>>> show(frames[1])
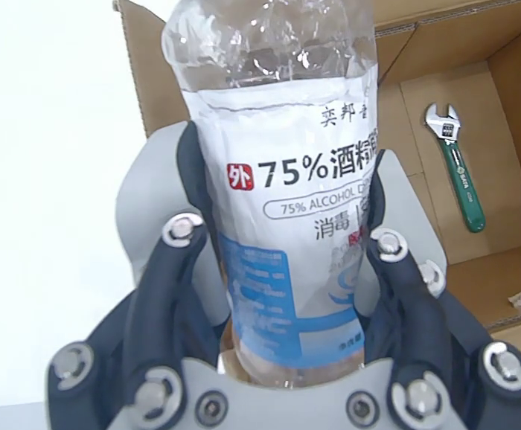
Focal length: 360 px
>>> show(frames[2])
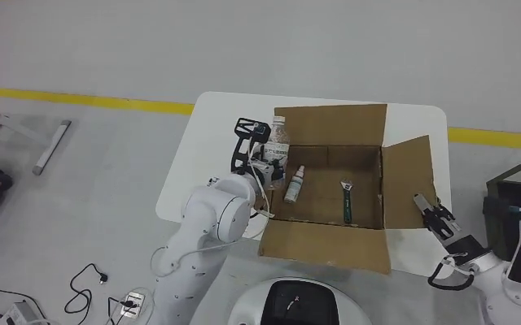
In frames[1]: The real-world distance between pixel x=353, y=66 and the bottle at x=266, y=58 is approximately 1 inch.
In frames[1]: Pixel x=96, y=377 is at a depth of 3 inches.
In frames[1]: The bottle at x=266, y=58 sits 3 inches from the camera.
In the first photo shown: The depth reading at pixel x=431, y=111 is 16 inches.
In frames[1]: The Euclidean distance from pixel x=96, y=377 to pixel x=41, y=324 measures 17 inches.
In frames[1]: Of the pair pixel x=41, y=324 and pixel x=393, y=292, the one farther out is pixel x=41, y=324.
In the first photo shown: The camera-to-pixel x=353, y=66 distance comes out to 4 inches.
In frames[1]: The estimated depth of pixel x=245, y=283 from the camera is 5 inches.
